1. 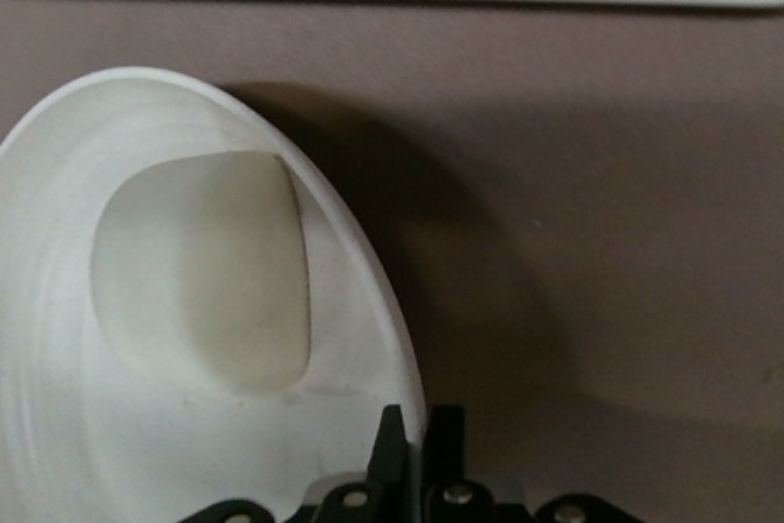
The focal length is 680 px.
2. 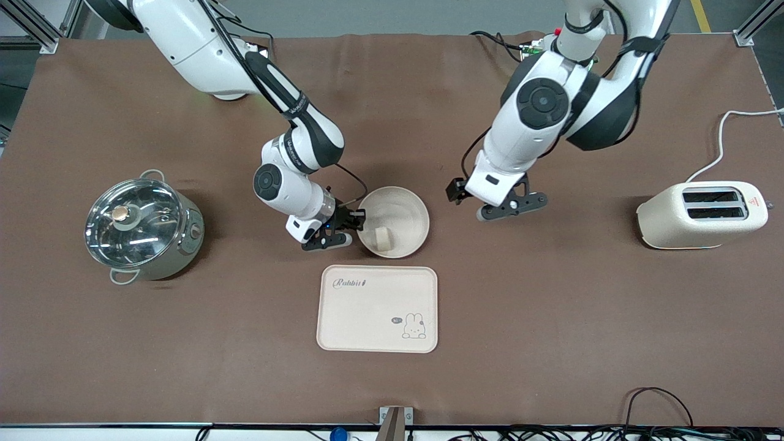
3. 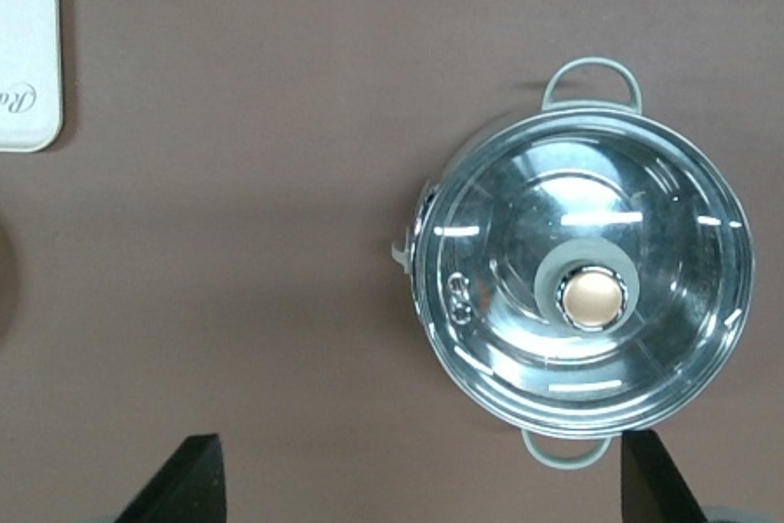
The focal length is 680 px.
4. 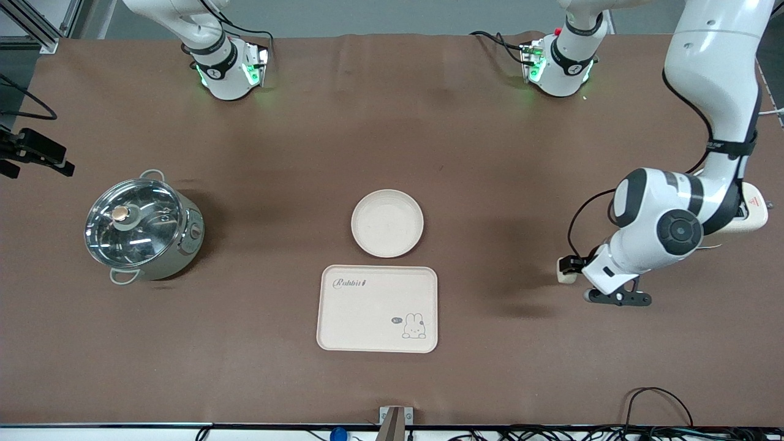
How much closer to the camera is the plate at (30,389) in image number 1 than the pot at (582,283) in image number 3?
0.217 m
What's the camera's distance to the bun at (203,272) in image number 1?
about 0.172 m
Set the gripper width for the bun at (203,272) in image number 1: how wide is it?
about 0.059 m
